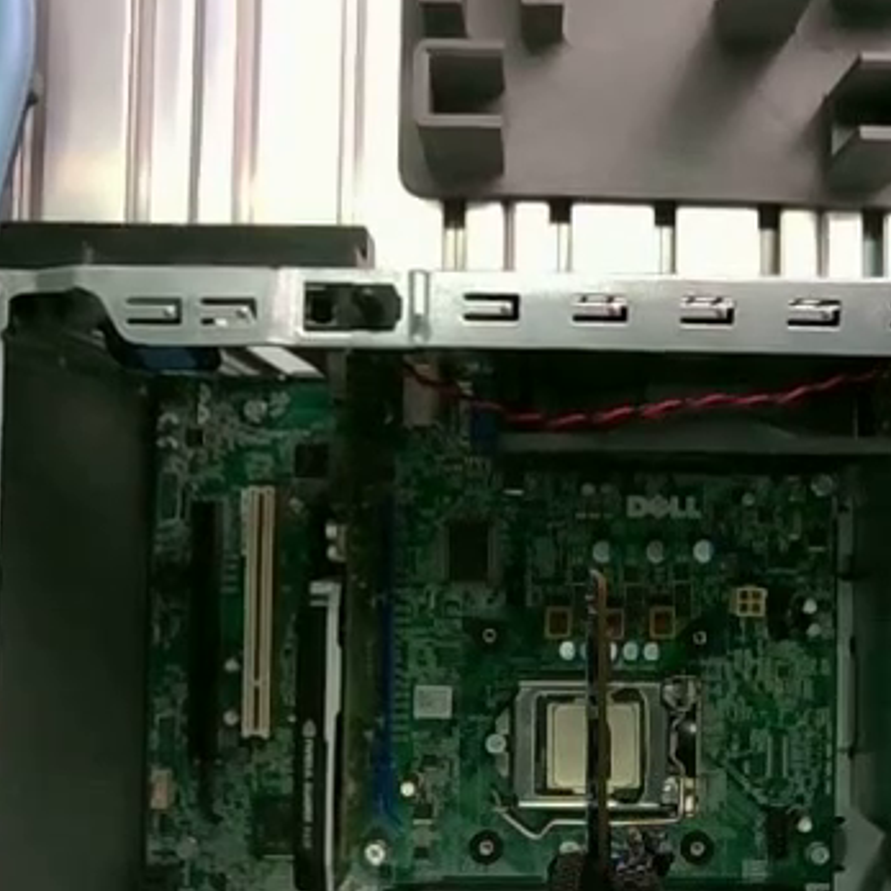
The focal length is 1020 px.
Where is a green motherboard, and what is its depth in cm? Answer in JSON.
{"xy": [322, 781], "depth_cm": 28.9}
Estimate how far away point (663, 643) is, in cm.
36.2
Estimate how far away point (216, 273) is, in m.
0.20
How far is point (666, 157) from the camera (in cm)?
37.7
